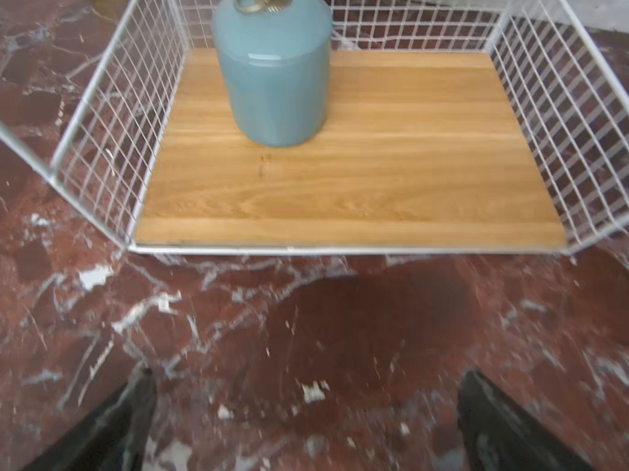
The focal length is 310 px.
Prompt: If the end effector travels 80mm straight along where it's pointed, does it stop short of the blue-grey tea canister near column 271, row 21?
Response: Yes

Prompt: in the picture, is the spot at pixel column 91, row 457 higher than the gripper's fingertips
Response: No

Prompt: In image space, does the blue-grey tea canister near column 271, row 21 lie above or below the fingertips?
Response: Above

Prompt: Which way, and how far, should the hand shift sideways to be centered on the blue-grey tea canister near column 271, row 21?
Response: 21mm left

